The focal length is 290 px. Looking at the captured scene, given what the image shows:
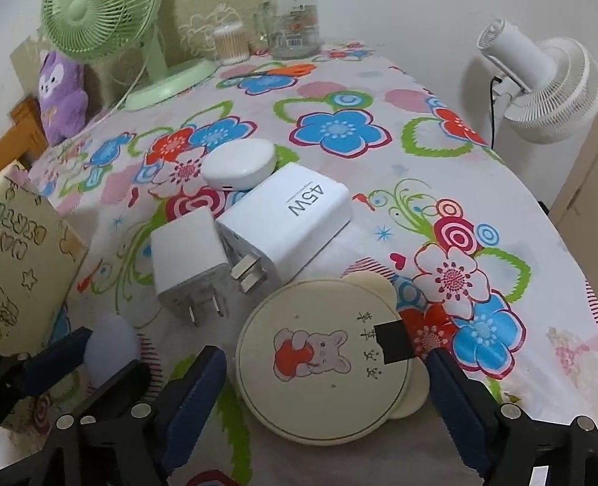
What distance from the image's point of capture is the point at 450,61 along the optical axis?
526 mm

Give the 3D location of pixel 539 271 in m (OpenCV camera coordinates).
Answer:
(0.135, 0.013, 0.124)

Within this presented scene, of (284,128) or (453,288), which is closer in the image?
(453,288)

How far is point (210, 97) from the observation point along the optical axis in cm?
33.7

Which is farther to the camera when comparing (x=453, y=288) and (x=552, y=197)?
(x=552, y=197)

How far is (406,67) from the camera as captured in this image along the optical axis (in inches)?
21.42

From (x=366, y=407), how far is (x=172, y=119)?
0.356 metres

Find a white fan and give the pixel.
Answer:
(550, 85)

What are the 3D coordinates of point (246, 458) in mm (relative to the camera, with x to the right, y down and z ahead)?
(-24, 86, 94)

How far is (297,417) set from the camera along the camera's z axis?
9.3 centimetres

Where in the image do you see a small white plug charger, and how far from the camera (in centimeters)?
[190, 261], 13.1 centimeters

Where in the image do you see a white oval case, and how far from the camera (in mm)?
[239, 166], 187 mm

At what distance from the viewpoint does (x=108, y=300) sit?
0.511ft

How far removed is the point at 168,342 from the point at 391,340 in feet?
0.354

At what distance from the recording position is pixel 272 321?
0.120 meters

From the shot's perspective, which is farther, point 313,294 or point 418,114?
point 418,114

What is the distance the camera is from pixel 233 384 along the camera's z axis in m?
0.115

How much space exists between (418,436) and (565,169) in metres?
1.250

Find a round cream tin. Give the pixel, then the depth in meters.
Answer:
(322,365), 0.105 meters

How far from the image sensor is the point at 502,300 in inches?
4.65

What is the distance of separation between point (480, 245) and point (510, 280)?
0.027 m
